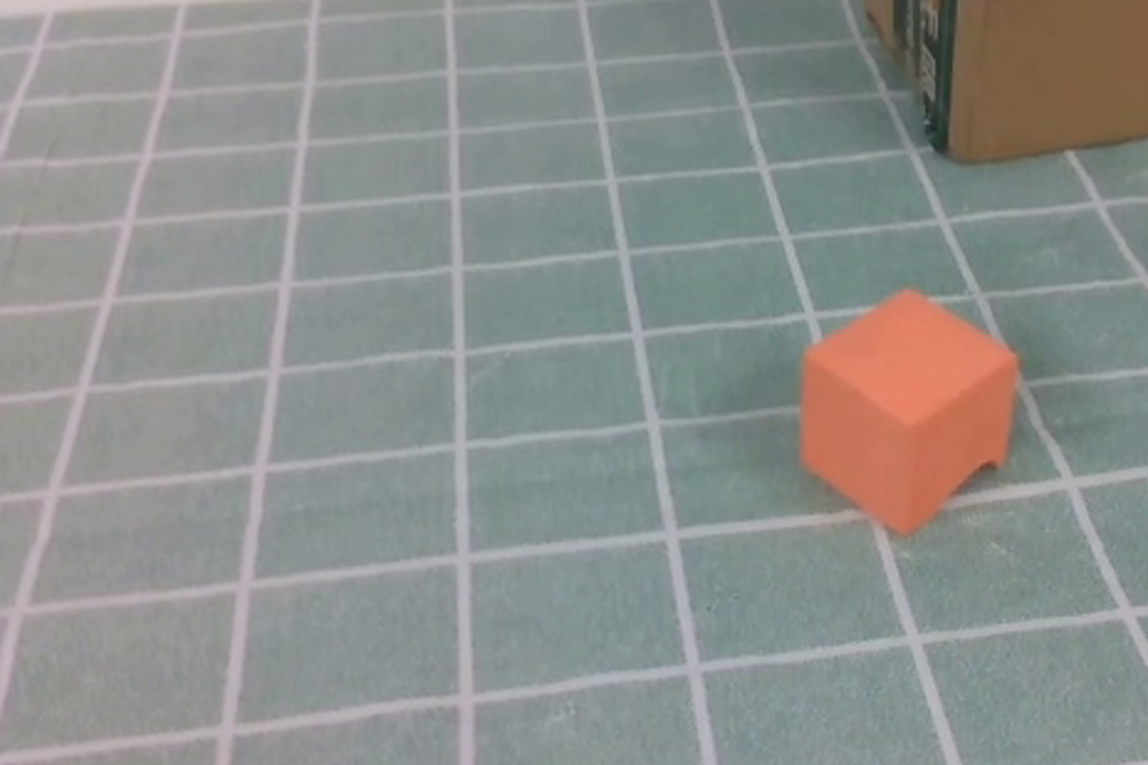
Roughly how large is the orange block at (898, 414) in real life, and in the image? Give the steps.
True size ≈ 5.0 cm
Edge pixels: (842, 494), (965, 323)
Size in pixels = √((965 − 842)² + (494 − 323)²) = 211 px
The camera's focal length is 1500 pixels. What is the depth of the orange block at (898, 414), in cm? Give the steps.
Distance from the camera = focal length × true size / size in pixels = 1500 × 5.0 / 211 = 35.5 cm
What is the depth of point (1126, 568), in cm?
34.1
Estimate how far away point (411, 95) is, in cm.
51.4
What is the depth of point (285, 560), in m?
0.348
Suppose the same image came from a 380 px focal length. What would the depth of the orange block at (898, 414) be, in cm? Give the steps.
Distance from the camera = focal length × true size / size in pixels = 380 × 5.0 / 211 = 9.0 cm
